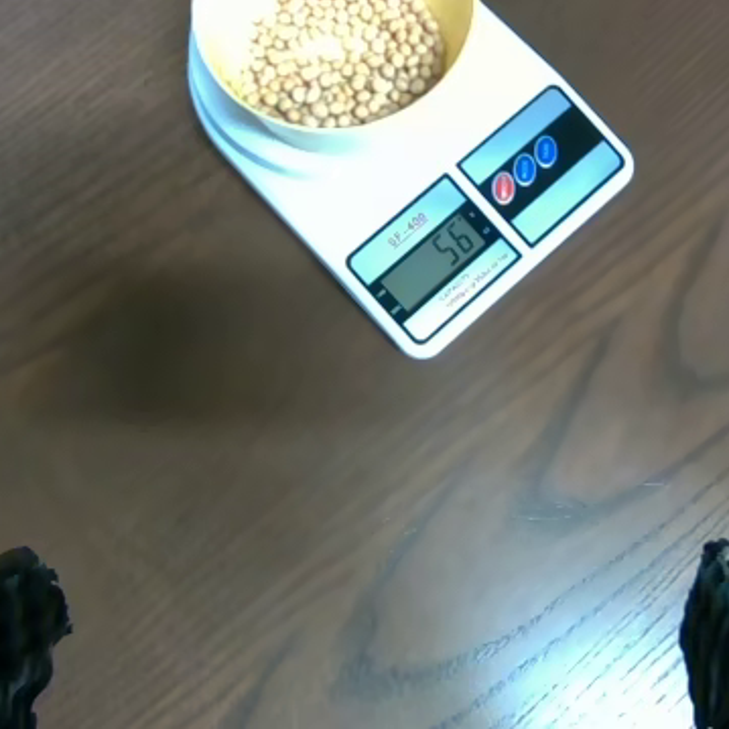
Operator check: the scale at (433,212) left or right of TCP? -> Right for the scale at (433,212).
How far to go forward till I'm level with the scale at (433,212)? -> Close to 9.8 in.
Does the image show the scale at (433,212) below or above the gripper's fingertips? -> In the image, the scale at (433,212) is above the gripper's fingertips.
